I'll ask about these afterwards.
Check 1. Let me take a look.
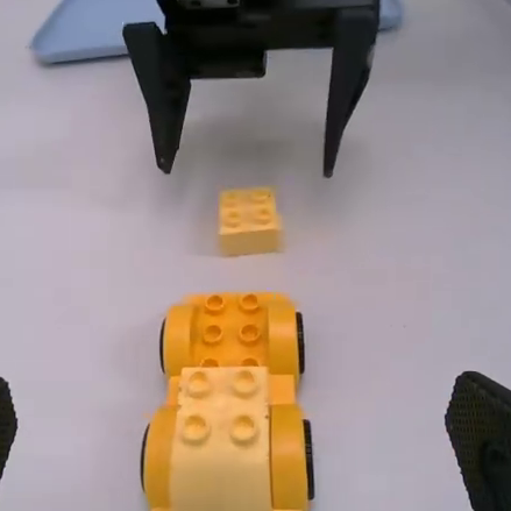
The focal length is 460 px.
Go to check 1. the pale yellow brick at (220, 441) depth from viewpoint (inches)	5.9
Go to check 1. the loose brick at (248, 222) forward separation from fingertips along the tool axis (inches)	6.1
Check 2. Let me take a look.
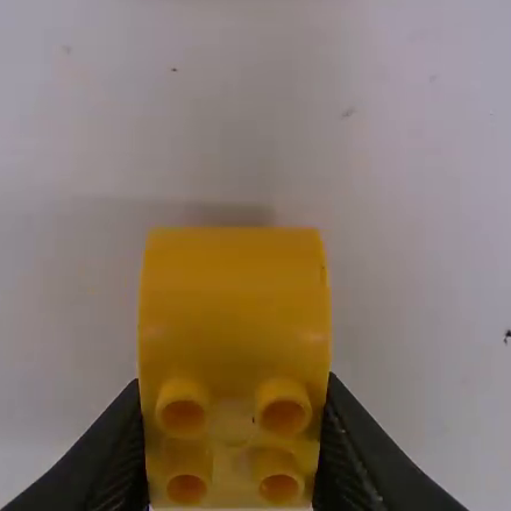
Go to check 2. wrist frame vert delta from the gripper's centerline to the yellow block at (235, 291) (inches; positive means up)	1.3
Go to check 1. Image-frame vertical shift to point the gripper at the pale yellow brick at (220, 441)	down
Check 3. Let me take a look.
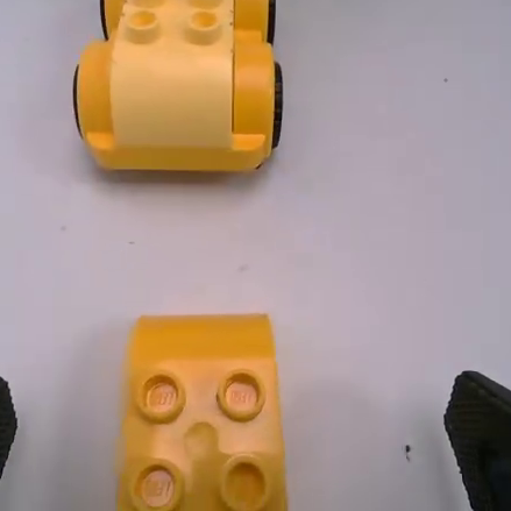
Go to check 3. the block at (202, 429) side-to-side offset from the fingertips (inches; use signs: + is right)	-0.2
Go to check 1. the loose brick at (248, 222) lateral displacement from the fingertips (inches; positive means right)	0.4
